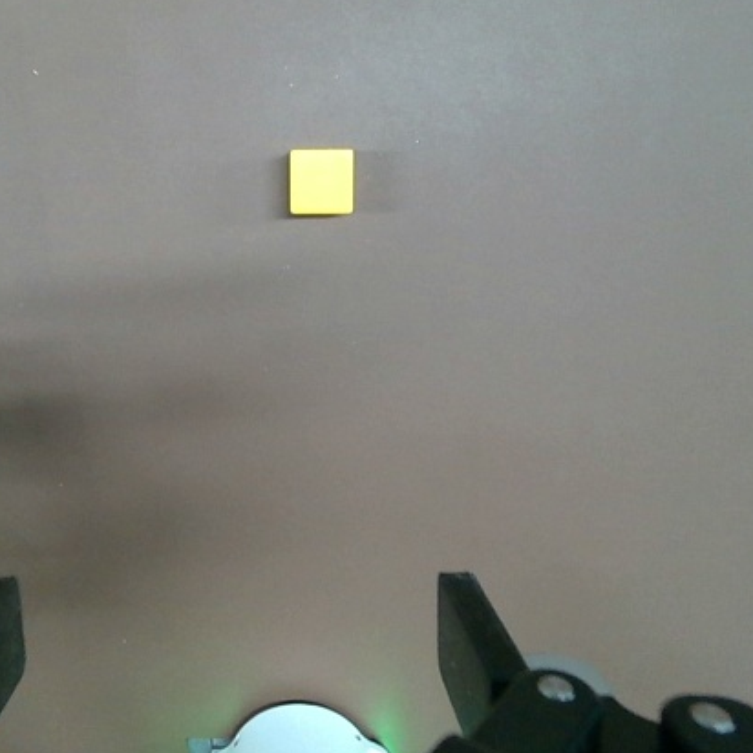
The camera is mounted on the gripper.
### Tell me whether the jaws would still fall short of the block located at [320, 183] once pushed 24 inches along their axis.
no

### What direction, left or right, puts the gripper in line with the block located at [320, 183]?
Right, that's it.

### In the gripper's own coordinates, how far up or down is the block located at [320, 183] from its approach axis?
You'd move 5.0 inches up.

